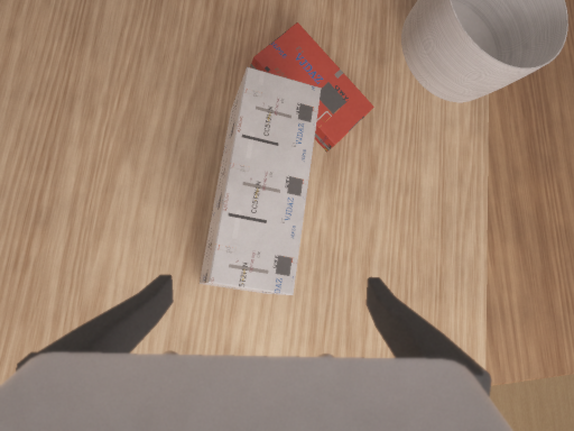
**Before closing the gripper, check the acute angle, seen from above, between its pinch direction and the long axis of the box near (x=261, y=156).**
82 degrees

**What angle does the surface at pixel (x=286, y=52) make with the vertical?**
90 degrees

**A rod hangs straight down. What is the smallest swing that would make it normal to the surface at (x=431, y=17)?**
87 degrees

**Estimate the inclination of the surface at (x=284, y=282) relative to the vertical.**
90 degrees

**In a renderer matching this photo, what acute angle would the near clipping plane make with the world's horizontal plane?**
19 degrees

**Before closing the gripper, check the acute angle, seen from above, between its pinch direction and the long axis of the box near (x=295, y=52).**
43 degrees

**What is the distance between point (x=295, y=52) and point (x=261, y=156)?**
13 cm

